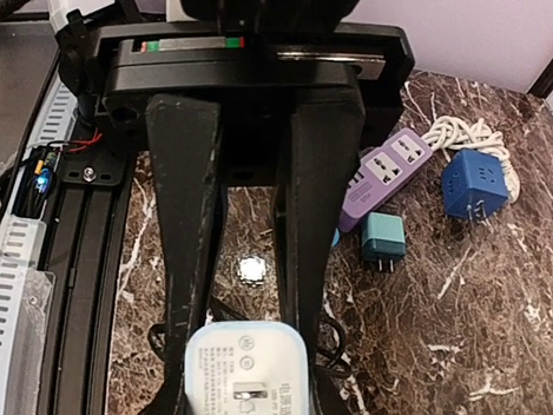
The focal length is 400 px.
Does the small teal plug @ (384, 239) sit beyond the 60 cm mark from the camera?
no
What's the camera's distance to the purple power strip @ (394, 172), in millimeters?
Its depth is about 433 mm.
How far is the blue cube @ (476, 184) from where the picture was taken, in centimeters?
Its depth is about 41.2 cm.
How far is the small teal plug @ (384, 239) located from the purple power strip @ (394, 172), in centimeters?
About 8.4 cm, straight-line.
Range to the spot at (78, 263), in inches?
About 13.5 in from the camera.
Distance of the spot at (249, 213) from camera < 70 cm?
yes
